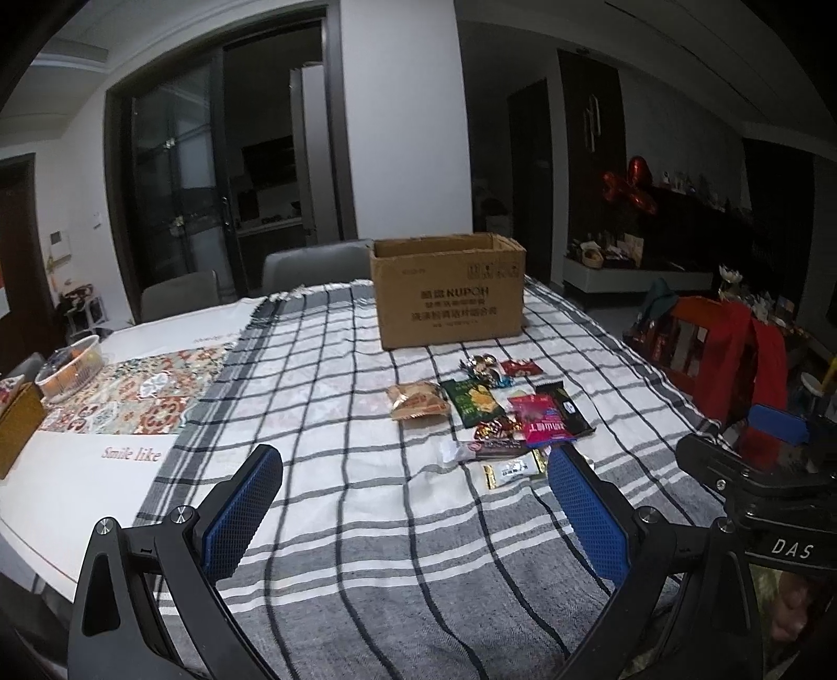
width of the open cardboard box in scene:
22.9 cm.
